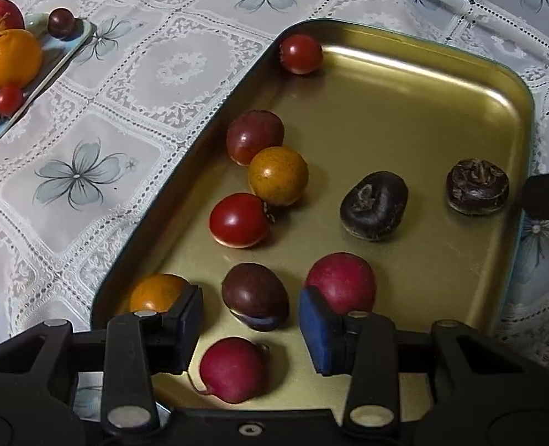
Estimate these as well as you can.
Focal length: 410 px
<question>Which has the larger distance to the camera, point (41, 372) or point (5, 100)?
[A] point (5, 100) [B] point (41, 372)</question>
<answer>A</answer>
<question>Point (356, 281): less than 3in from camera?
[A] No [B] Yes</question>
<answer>A</answer>
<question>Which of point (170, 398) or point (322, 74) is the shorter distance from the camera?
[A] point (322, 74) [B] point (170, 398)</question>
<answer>B</answer>
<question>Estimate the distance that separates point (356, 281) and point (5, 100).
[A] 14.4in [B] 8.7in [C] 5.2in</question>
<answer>A</answer>
